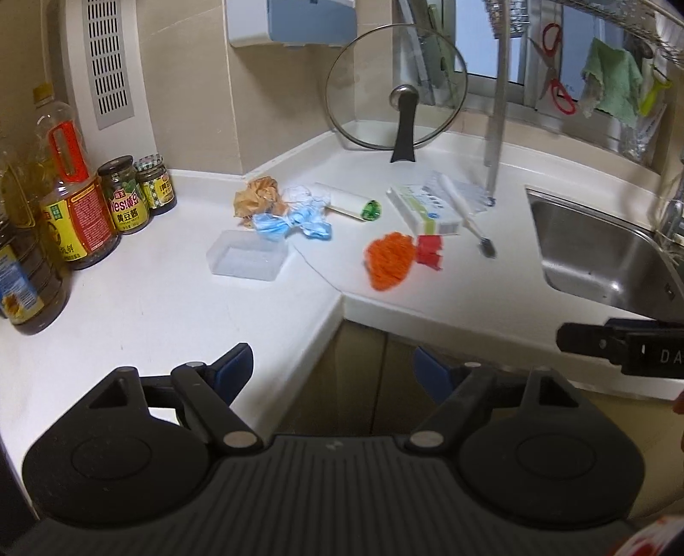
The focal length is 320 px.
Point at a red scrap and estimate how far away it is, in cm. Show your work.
Pixel: (428, 250)
Opposite edges: (427, 266), (430, 235)
Size in pixels = √((430 - 427)² + (266 - 235)²) = 31 px
True size ≈ 3.7 cm
Depth = focal length × true size / size in pixels = 320 × 3.7 / 31 = 38.2 cm
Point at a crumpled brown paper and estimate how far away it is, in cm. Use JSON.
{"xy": [258, 200], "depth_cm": 39.1}
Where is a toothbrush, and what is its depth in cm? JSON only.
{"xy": [465, 218], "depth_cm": 42.7}
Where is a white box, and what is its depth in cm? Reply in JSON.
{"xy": [423, 208], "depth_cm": 43.8}
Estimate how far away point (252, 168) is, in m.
0.485
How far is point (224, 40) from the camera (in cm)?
33.7
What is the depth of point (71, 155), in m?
0.314
